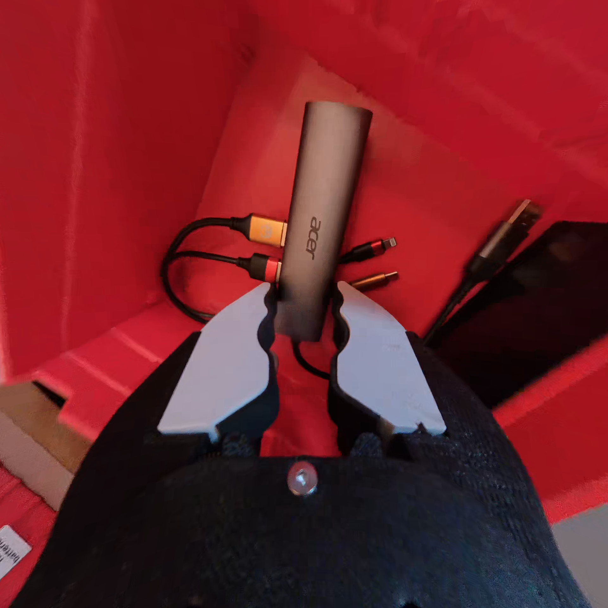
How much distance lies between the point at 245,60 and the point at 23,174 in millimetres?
114

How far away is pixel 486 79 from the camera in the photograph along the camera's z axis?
0.074 m

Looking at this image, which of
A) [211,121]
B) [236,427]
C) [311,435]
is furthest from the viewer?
[311,435]

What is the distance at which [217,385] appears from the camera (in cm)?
7.3

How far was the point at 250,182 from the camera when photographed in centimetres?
15.9

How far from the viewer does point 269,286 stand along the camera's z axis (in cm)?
12.1

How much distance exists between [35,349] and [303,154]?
164mm

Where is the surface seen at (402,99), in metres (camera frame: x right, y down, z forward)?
(0.043, -0.089, 0.111)

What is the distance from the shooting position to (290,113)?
140 mm

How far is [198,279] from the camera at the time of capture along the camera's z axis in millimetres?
197

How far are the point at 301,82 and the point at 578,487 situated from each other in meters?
0.255

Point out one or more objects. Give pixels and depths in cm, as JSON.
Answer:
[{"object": "red plug", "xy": [263, 264], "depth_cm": 14.3}, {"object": "metal USB plug", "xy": [513, 224], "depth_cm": 12.9}, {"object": "red bin", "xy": [98, 164], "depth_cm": 10.5}, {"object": "orange plug", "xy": [266, 230], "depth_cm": 13.9}, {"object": "grey USB hub", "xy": [326, 197], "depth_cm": 11.7}, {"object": "black divider", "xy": [542, 296], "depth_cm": 10.6}]

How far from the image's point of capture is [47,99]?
8.1cm

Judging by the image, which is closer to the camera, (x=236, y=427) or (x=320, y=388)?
(x=236, y=427)

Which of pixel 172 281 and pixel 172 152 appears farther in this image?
pixel 172 281

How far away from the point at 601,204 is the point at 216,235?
190 millimetres

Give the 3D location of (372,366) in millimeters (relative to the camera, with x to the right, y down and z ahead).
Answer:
(21, 19, 79)

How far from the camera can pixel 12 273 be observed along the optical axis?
0.102m
